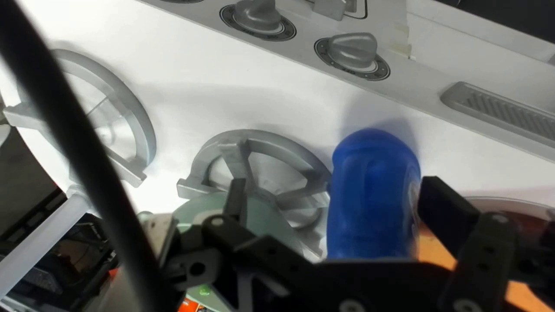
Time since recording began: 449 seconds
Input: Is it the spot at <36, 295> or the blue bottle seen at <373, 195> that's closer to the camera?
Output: the blue bottle seen at <373, 195>
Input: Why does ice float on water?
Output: Ice floats because it is less dense than liquid water.
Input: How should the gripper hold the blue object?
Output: Gently, around its sides
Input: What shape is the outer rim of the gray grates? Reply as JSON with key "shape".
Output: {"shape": "circular"}
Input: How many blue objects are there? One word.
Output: One
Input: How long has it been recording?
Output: 449 seconds
